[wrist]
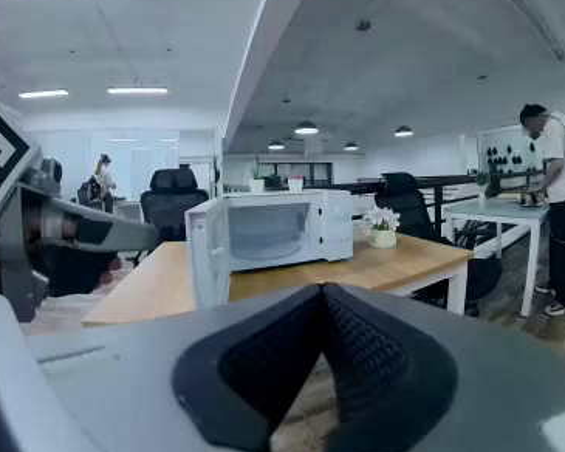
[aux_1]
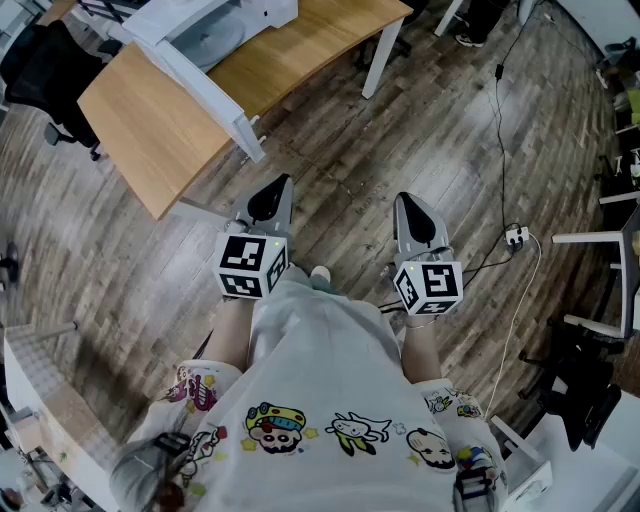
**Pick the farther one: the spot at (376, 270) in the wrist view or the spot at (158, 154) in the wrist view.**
The spot at (158, 154) in the wrist view

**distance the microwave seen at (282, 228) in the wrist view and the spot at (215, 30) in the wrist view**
3.35 m

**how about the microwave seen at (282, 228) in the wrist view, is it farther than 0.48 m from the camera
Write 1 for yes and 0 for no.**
1

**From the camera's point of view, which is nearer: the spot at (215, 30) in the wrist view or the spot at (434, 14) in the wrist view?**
The spot at (434, 14) in the wrist view

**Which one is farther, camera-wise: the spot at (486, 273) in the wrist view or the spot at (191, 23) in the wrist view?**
The spot at (191, 23) in the wrist view

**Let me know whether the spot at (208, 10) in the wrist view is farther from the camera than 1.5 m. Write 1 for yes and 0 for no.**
1

